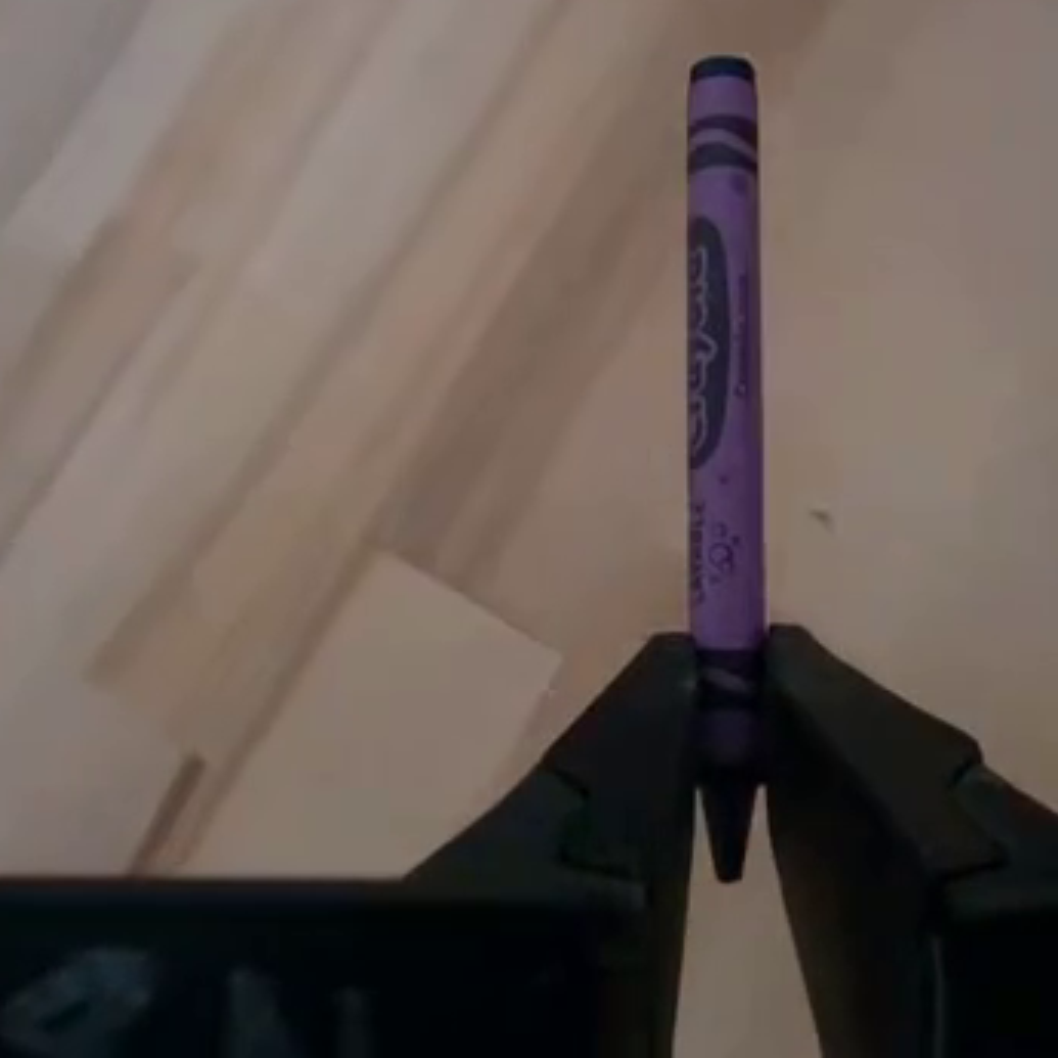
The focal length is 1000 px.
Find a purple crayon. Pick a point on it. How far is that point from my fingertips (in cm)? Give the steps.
Where the fingertips would meet: pixel (746, 688), depth: about 11.0 cm
Purple crayon: pixel (725, 308), depth: about 10.6 cm
Ahead = object depth - fingertip depth = 10.6 - 11.0 = -0.4 cm
Right of the fingertips: about -0.3 cm
Down from the fingertips: about -4.1 cm
Total distance = sqrt(ahead^2 + right^2 + down^2) = sqrt((-0.4)^2 + (-0.3)^2 + (-4.1)^2) = 4.1 cm
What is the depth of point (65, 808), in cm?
18.8
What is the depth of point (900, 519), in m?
0.17
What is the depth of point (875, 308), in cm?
18.1
